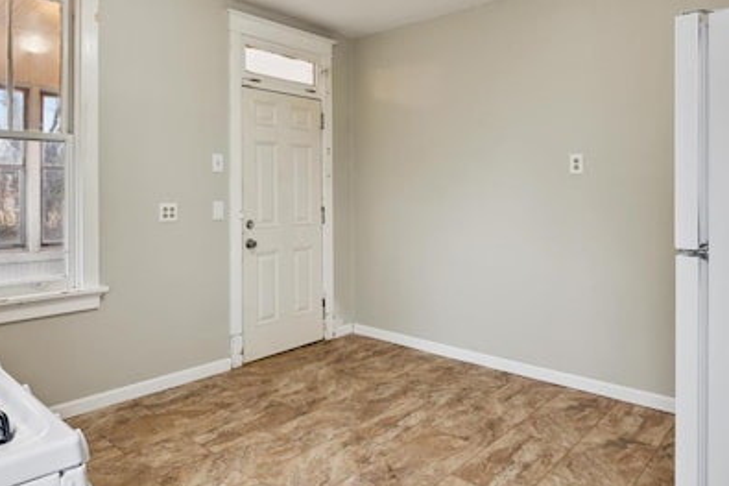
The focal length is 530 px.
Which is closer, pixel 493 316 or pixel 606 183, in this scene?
pixel 606 183

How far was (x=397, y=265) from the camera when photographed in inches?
173

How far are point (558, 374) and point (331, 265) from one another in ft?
6.24

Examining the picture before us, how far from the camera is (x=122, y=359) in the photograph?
3156 millimetres

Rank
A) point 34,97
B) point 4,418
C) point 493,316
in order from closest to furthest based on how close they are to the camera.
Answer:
point 4,418
point 34,97
point 493,316

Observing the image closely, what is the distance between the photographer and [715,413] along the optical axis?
1.45 meters

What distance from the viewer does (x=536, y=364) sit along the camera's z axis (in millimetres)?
3682

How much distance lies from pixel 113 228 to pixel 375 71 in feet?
8.02

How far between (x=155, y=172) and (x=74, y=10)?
1.00 m

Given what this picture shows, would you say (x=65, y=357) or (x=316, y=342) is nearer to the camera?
(x=65, y=357)

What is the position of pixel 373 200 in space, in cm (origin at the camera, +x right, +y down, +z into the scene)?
(7, -37, 451)

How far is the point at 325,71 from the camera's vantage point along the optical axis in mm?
4289

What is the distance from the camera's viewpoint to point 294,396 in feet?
10.9

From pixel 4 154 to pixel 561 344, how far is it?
11.3 ft

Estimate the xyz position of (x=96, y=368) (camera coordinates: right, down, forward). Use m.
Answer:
(-1.52, 0.70, 3.04)

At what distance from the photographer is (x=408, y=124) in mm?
4203

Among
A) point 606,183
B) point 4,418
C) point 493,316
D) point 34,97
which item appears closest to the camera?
point 4,418

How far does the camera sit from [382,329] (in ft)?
14.9

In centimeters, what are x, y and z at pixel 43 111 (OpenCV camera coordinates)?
(-173, -71, 276)

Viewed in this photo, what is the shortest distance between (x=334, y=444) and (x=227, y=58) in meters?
2.52

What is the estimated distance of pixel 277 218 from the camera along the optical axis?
4038 millimetres

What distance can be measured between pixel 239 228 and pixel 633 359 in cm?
263
